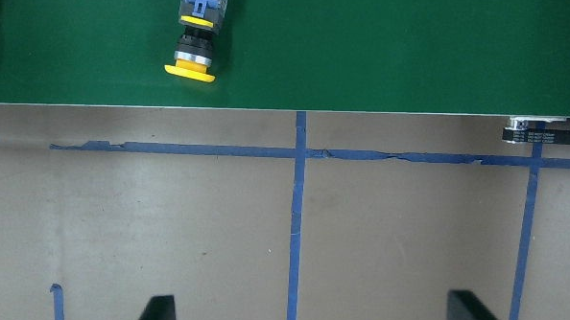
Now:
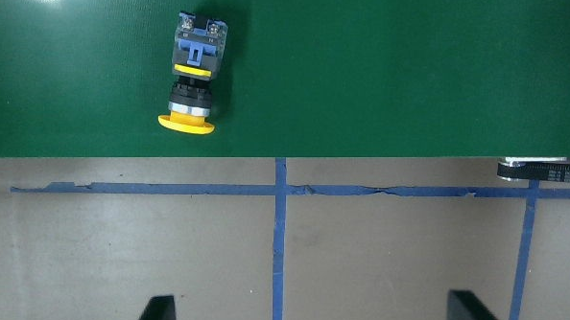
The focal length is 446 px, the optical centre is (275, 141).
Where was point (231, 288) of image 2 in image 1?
[251, 247]
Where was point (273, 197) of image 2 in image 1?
[292, 160]
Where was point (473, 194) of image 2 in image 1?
[480, 162]
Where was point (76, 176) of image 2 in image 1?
[111, 136]
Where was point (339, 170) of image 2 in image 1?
[355, 135]
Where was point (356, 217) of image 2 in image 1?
[370, 181]
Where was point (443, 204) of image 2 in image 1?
[452, 171]
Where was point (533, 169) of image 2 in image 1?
[535, 131]
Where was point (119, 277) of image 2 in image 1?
[146, 233]
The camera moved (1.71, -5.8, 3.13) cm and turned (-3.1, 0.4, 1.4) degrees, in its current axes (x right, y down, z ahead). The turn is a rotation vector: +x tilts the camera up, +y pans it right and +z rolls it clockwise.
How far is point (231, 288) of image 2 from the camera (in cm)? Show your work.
Same point in image 1: (251, 247)
Lens distortion: small
Corrected for the turn = (251, 247) rotated by (3.1, -0.4, -1.4) degrees = (250, 222)
Shift in y = 222 - 288 = -66 px
Pixels from centre = 222 - 141 = 81 px
Depth = (focal length * move down - pixels from centre * move ahead) / shift = (446 * (-5.8) - 81 * 3.13) / (-66) = (-2586.8 - 253.53) / (-66) = -2840.33 / (-66) = 43.0 cm
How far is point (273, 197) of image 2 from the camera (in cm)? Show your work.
Same point in image 1: (292, 160)
Lens distortion: small
Corrected for the turn = (292, 160) rotated by (3.1, -0.4, -1.4) degrees = (289, 135)
Shift in y = 135 - 197 = -62 px
Pixels from centre = 135 - 141 = -6 px
Depth = (focal length * move down - pixels from centre * move ahead) / shift = (446 * (-5.8) - (-6) * 3.13) / (-62) = (-2586.8 - (-18.78)) / (-62) = -2568.02 / (-62) = 41.4 cm
